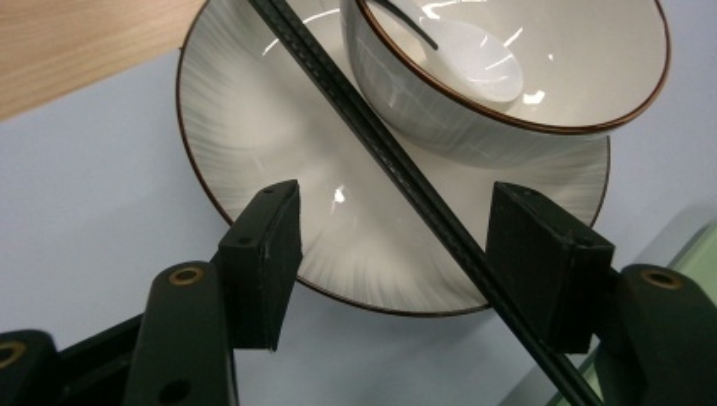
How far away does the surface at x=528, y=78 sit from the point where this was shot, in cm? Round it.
17 centimetres

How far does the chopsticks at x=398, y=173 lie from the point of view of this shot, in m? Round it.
0.13 metres

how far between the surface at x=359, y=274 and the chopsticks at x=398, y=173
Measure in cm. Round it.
4 centimetres

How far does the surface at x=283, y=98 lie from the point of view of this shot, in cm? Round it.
17 centimetres

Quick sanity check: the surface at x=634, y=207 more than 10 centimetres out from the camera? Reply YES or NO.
YES

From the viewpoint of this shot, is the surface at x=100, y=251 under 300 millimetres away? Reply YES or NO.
YES

